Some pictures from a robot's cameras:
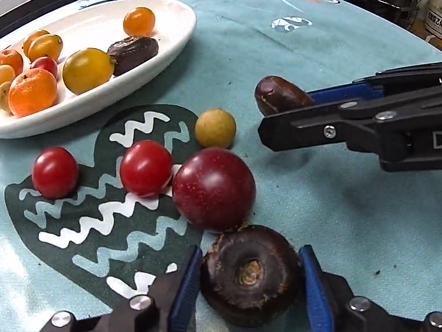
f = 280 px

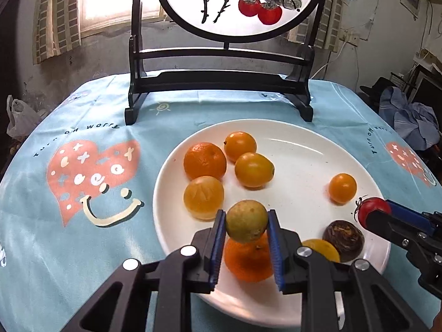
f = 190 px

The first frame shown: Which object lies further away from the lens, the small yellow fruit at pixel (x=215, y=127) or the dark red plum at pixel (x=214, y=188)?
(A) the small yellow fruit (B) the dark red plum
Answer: (A)
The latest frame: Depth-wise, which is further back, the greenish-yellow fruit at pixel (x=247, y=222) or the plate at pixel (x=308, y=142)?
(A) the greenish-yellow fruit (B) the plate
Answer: (B)
